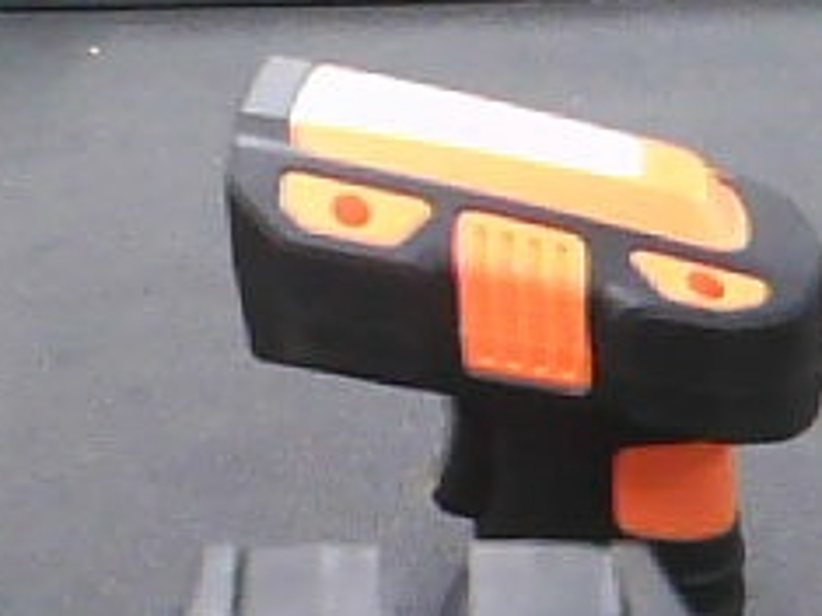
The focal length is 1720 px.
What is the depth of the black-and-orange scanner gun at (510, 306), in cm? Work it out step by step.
True size: about 9.9 cm
Edge pixels: (228, 167), (780, 440)
Size in pixels = sqrt((780 - 228)^2 + (440 - 167)^2) = 616 px
Distance from the camera = focal length * true size / size in pixels = 1720 * 9.9 / 616 = 27.6 cm
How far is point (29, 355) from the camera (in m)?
0.603
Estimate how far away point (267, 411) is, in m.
0.557
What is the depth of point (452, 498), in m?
0.312
